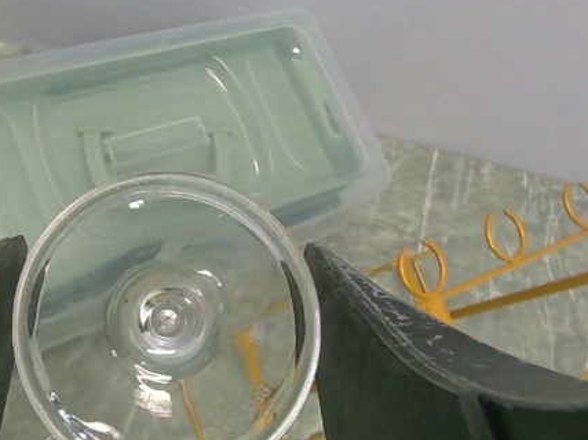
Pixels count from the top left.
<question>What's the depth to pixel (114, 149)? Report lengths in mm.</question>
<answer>about 418 mm</answer>
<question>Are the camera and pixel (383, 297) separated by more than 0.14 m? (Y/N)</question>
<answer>N</answer>
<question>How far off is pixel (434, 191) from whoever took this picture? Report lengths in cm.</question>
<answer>about 85.2 cm</answer>
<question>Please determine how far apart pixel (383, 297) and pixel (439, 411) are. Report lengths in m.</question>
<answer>about 0.037 m</answer>
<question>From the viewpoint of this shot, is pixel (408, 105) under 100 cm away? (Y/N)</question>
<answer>Y</answer>
